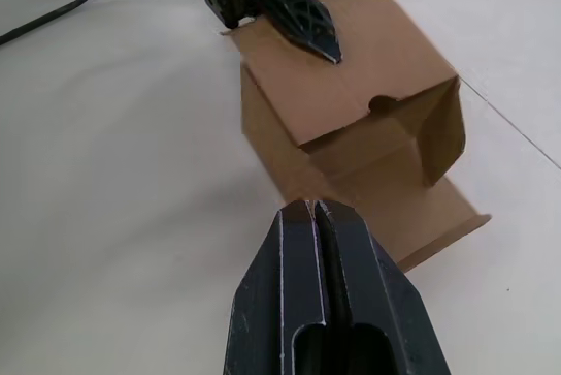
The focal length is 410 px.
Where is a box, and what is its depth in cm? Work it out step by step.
Pixel: (338, 150)
Opposite edges: (276, 184), (449, 66)
Size in the image = sqrt((449 - 276)^2 + (184 - 66)^2) = 209 px
Actual size: about 11.9 cm
Distance from the camera = focal length * actual size / size in the image = 410 * 11.9 / 209 = 23.3 cm
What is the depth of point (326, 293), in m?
0.065
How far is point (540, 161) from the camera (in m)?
0.283
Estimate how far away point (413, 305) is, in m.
0.064
